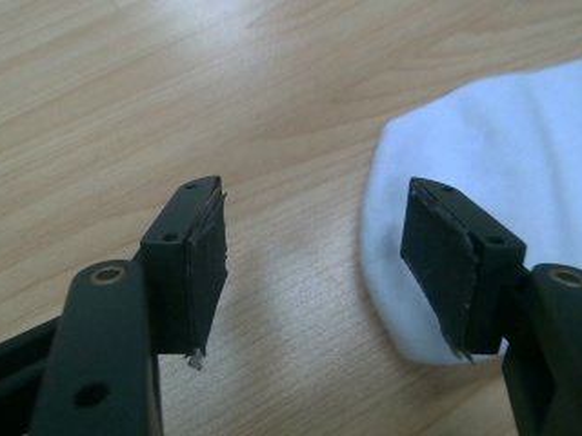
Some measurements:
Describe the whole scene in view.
A dark two-fingered gripper is open above a light brown surface with wood grain. A pale, bluish-white piece of fabric lies on the right, partly behind the right finger and running out of the frame. The rest of the surface in view is bare.

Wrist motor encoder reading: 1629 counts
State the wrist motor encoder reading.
1629 counts

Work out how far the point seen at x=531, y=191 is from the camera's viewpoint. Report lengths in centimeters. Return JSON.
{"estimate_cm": 12.0}

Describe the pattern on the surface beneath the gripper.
It has a wood-grain pattern of fine streaks running diagonally.

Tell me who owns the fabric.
Can't tell from the photo.

